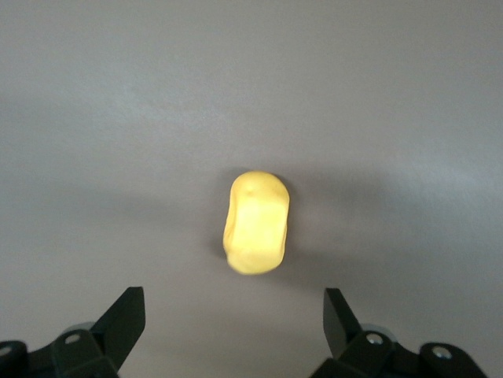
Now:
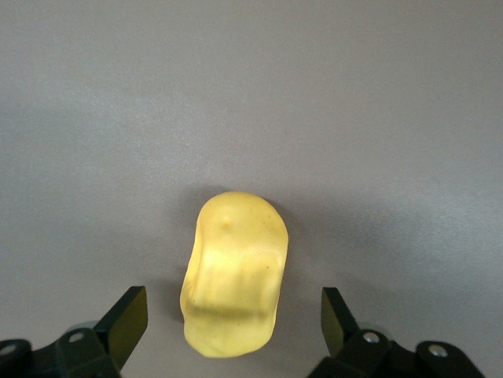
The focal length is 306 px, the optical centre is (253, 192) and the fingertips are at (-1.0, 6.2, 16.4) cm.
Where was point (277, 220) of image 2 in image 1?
[281, 187]
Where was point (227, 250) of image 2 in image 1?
[251, 208]
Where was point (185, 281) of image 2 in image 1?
[226, 229]
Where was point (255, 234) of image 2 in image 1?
[268, 197]
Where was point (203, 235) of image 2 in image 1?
[235, 199]
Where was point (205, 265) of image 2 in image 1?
[238, 218]
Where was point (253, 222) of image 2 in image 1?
[266, 190]
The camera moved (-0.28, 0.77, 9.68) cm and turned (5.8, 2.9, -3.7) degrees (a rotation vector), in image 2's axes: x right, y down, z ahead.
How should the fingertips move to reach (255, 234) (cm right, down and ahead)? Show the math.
In image 1: (268, 197)
Lens distortion: small
Corrected for the turn = (268, 197) rotated by (-5.8, -2.9, 3.7) degrees = (251, 229)
Parallax in y = 229 - 234 = -5 px, too small to triangulate
Depth by eye ≈ 14.7 cm
Right of the camera = (x - centre x) * depth / focal length = (255 - 253) * 14.7 / 306 = 0.1 cm
Down from the camera = (y - centre y) * depth / focal length = (234 - 192) * 14.7 / 306 = 2.0 cm
From the fingertips = (right, down, depth) - fingertips = (0.1, 2.0, 14.7) - (-1.0, 6.2, 16.4) = (1.1, -4.2, -1.7) cm
Is that point where the fingertips would close? no
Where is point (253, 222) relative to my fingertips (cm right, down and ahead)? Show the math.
In image 1: (266, 190)
Lens distortion: small
Corrected for the turn = (266, 190) rotated by (-5.8, -2.9, 3.7) degrees = (250, 221)
Parallax in x = 250 - 253 = -3 px, too small to triangulate
Depth by eye ≈ 14.8 cm
Right of the camera = (x - centre x) * depth / focal length = (253 - 253) * 14.8 / 306 = 0.0 cm
Down from the camera = (y - centre y) * depth / focal length = (222 - 192) * 14.8 / 306 = 1.5 cm
From the fingertips = (right, down, depth) - fingertips = (0.0, 1.5, 14.8) - (-1.0, 6.2, 16.4) = (1.0, -4.7, -1.6) cm
Is that point where the fingertips would close? no
